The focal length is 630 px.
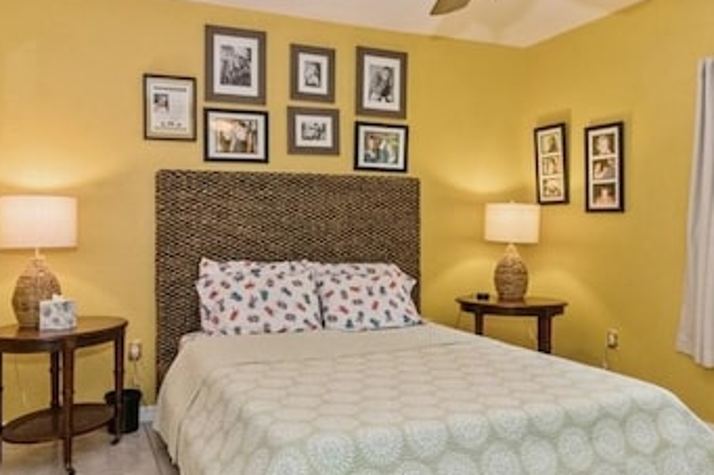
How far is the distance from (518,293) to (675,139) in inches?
52.3

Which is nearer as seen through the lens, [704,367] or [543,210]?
[704,367]

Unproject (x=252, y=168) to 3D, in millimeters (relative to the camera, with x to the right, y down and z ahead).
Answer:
(-663, -438, 3976)

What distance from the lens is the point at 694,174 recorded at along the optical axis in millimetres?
3412

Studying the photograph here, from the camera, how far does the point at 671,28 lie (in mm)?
3646

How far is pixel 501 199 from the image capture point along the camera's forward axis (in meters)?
4.77

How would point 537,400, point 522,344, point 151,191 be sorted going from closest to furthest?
1. point 537,400
2. point 151,191
3. point 522,344

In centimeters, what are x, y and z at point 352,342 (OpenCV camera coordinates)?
(-2, 51, 311)

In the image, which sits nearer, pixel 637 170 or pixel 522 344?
pixel 637 170

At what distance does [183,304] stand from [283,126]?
4.22 feet

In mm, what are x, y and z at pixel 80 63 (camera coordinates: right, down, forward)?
(-1578, -993, 3578)

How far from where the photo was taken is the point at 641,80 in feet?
12.6

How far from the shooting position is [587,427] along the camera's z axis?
2137 millimetres

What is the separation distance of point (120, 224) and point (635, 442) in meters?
2.87

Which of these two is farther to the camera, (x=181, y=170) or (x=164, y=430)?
(x=181, y=170)

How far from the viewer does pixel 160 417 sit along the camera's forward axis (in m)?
3.25

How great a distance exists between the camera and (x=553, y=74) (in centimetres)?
457

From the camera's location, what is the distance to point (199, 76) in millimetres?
3833

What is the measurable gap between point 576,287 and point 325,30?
8.02ft

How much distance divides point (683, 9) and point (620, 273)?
5.24ft

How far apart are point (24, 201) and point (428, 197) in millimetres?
2559

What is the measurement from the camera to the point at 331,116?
4.17 meters

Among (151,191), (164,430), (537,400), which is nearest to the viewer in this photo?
(537,400)
